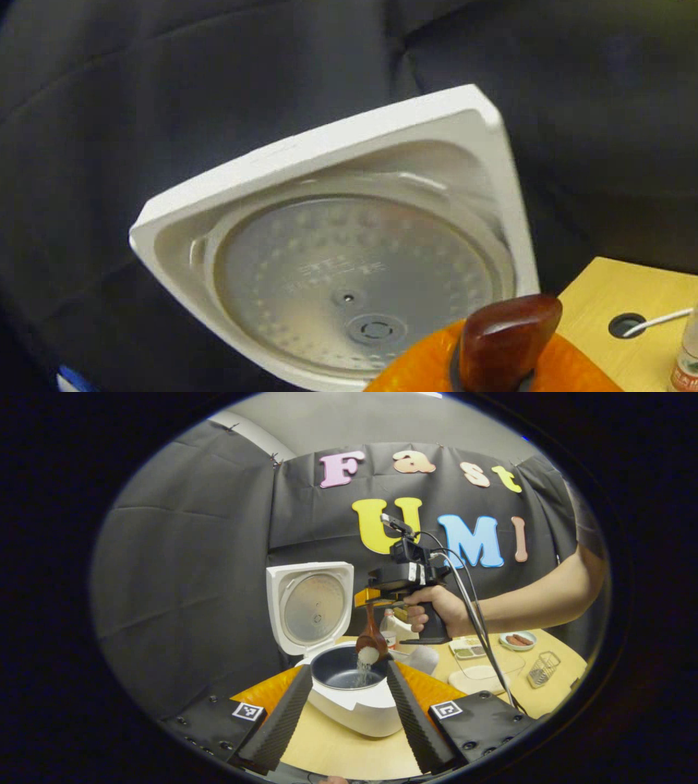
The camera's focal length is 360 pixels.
Query: Need depth of the raised lid at (x=349, y=271) from the camera. Roughly is fine.
Result: 20 centimeters
Query: I want to know how far point (x=377, y=125) is from the camera. Roughly is fine.
Result: 15 centimeters
Query: Does point (x=266, y=270) fall at a range of less than 10 centimeters from the camera?
Result: No
Query: Depth check: which is nearer the camera, point (x=221, y=286) or point (x=642, y=210)?
Result: Point (x=221, y=286)
Query: Give me the depth of point (x=578, y=81). Roughly is fine.
Result: 35 centimeters
Query: Hey, which is nearer the camera, point (x=380, y=182) or point (x=517, y=46)?
Result: Point (x=380, y=182)
Query: So how far is the raised lid at (x=349, y=271) from point (x=377, y=125)? Roughly is fine.
Result: 10 centimeters
